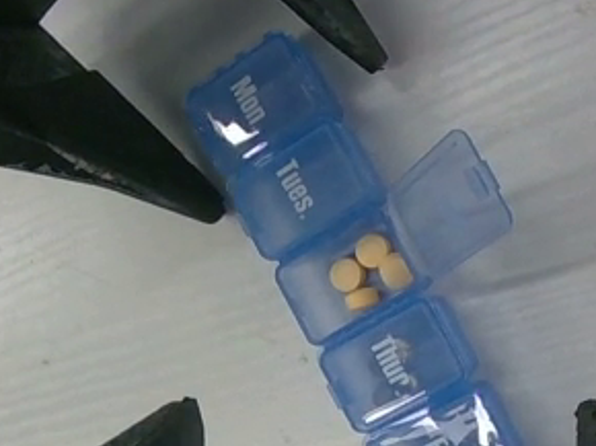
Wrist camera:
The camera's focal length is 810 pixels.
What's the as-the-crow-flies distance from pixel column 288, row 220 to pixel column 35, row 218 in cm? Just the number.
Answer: 10.8
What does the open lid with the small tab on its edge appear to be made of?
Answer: It appears to be made of translucent plastic.
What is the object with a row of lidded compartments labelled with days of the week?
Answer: It is a weekly pill organiser.
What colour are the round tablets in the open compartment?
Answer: Light orange
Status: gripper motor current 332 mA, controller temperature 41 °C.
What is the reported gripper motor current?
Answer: The reported gripper motor current is 332 mA.
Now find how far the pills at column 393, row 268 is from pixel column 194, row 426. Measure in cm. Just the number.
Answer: 9.3
